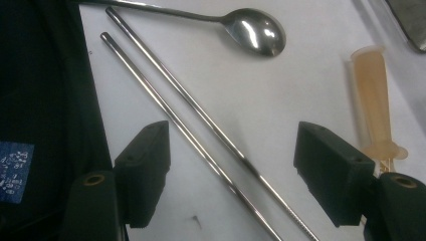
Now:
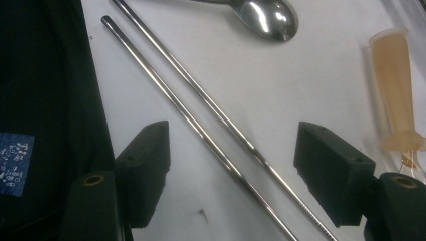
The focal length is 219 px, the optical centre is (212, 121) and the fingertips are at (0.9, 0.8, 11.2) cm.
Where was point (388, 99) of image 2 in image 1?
[368, 111]
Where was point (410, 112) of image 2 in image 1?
[387, 124]
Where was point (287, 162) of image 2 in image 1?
[276, 169]
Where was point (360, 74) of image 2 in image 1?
[343, 87]
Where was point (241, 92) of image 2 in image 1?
[232, 105]
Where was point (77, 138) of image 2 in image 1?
[76, 146]
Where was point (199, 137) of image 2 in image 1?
[192, 147]
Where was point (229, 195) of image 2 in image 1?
[221, 202]
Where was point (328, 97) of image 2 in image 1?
[313, 109]
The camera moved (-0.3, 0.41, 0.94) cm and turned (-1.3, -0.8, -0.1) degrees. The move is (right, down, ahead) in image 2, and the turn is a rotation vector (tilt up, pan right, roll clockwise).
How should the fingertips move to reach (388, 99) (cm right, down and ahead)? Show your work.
Match in image 1: (368, 111)
Lens distortion: small
Without the rotation = (368, 111) rotated by (1.3, 0.8, 0.1) degrees = (373, 106)
Parallax in x = 373 - 388 = -15 px
Pixels from centre = 373 - 212 = 161 px
Depth = (focal length * move right - pixels from centre * move ahead) / parallax = (219 * (-0.3) - 161 * 0.94) / (-15) = (-65.7 - 151.34) / (-15) = -217.04 / (-15) = 14.5 cm
Right of the camera ~ 11.8 cm
Down from the camera ~ -1.4 cm
Offset = (right, down, depth) - fingertips = (11.8, -1.4, 14.5) - (0.9, 0.8, 11.2) = (10.9, -2.2, 3.3) cm
Between the fingers? no
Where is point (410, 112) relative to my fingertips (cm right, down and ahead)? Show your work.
Match in image 1: (387, 124)
Lens distortion: small
Without the rotation = (387, 124) rotated by (1.3, 0.8, 0.1) degrees = (392, 119)
Parallax in x = 392 - 410 = -18 px
Pixels from centre = 392 - 212 = 180 px
Depth = (focal length * move right - pixels from centre * move ahead) / parallax = (219 * (-0.3) - 180 * 0.94) / (-18) = (-65.7 - 169.2) / (-18) = -234.9 / (-18) = 13.1 cm
Right of the camera ~ 12.0 cm
Down from the camera ~ -0.5 cm
Offset = (right, down, depth) - fingertips = (12.0, -0.5, 13.1) - (0.9, 0.8, 11.2) = (11.1, -1.3, 1.9) cm
Between the fingers? no
